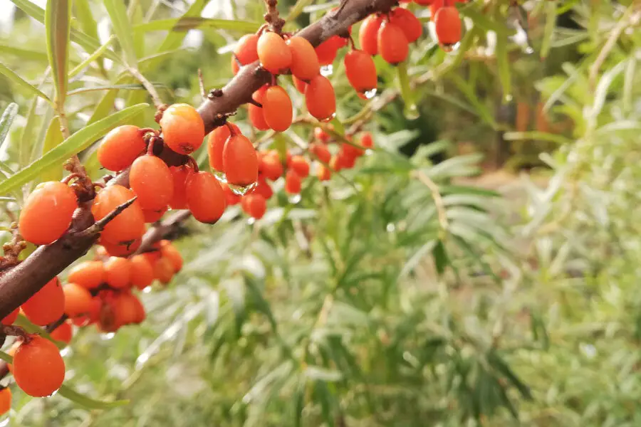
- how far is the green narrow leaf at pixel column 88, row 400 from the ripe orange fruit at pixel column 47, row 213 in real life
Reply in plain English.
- That's roughly 4.0 centimetres.
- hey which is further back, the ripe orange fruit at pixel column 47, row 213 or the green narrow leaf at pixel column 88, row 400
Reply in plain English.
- I think the green narrow leaf.
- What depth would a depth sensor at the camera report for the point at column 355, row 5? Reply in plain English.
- The camera is 11.4 centimetres from the point at column 355, row 5.
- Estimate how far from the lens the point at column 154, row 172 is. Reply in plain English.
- I'd estimate 9.4 centimetres.
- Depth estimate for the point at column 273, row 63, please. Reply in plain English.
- 10.3 centimetres, roughly.
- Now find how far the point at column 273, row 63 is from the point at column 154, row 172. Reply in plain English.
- I get 2.6 centimetres.
